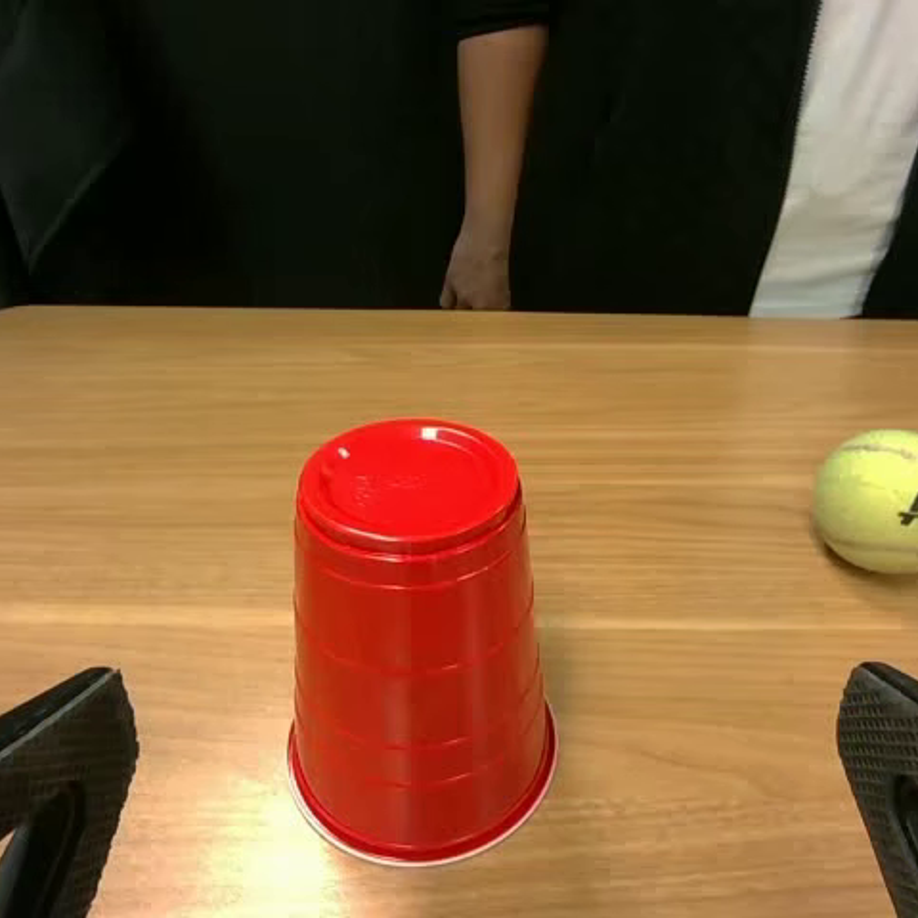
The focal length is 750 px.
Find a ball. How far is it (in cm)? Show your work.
Pixel: (896, 496)
Edges: (895, 431), (895, 572)
Span in pixels = 572 - 431 = 141 px
Actual span ≈ 6.3 cm
Distance = focal length · actual span / span in pixels = 750 · 6.3 / 141 = 33.5 cm
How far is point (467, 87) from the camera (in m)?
0.581
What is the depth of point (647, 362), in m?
0.535
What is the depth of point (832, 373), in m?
0.524
